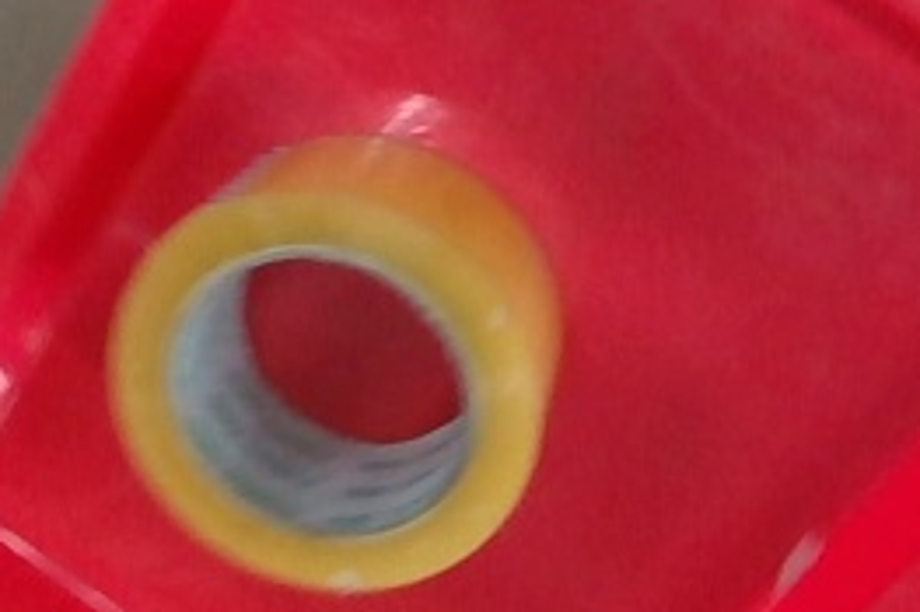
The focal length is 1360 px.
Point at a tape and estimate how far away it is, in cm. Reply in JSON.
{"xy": [309, 505], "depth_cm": 36.7}
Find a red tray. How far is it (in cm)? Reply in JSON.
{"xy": [886, 253], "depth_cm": 34.3}
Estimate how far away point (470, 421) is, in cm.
33.7
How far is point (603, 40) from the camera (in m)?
0.34
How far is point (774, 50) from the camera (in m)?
0.33
